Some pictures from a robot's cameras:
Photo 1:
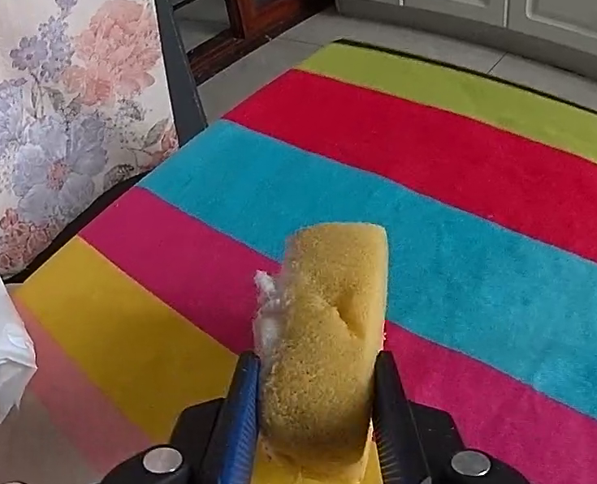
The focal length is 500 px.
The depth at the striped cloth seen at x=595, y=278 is 18 cm.
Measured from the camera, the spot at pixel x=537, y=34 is 134 cm away.
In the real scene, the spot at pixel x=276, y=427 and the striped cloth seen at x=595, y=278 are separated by 15 cm, point to point.
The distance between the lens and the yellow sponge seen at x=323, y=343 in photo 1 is 12 cm.
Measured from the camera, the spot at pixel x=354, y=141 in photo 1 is 26 cm away.
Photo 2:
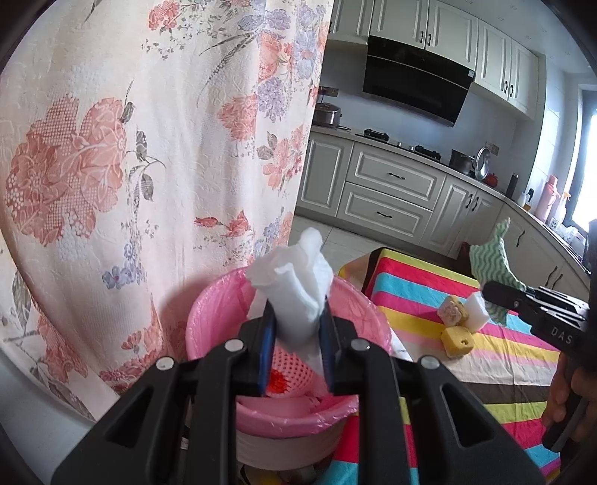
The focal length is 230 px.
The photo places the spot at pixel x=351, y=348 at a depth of 7 cm.
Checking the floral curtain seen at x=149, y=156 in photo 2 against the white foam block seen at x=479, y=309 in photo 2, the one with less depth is the floral curtain.
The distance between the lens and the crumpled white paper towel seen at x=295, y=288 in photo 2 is 10 cm.
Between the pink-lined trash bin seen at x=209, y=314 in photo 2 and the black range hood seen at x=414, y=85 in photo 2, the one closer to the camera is the pink-lined trash bin.
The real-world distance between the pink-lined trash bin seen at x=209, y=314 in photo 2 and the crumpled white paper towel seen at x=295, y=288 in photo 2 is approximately 23 cm.
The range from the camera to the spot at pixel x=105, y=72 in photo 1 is 50 cm.
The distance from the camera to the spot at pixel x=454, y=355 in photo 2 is 30 cm.
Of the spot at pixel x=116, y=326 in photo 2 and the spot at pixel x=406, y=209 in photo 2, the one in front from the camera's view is the spot at pixel x=116, y=326 in photo 2.
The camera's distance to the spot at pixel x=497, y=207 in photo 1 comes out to 21 cm.
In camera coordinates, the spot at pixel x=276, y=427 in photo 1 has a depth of 11 cm.
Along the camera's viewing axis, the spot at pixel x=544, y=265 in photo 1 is 19 cm out.
